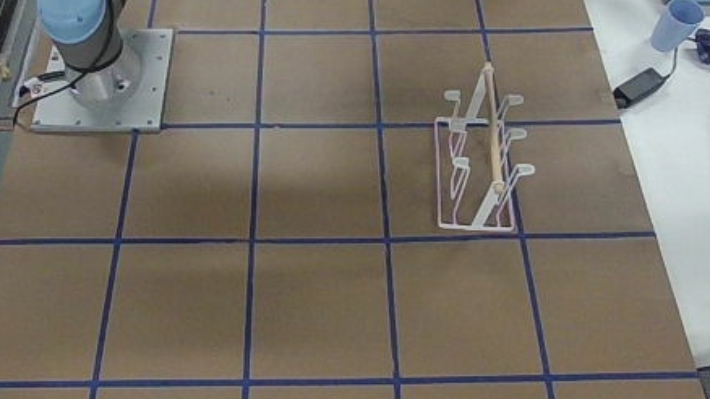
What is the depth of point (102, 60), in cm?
111.3
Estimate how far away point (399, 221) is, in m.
1.078
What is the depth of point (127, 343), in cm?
97.6
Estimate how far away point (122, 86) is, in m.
1.181
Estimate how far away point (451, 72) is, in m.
1.244
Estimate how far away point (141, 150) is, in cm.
115.4
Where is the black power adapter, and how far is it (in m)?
(639, 86), 1.288 m
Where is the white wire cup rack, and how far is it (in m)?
(475, 177), 1.117 m
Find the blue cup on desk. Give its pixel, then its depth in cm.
(678, 21), 129.7 cm
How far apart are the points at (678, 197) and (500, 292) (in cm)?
46.6
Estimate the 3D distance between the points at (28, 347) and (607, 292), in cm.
96.3
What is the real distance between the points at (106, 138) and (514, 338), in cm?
82.7
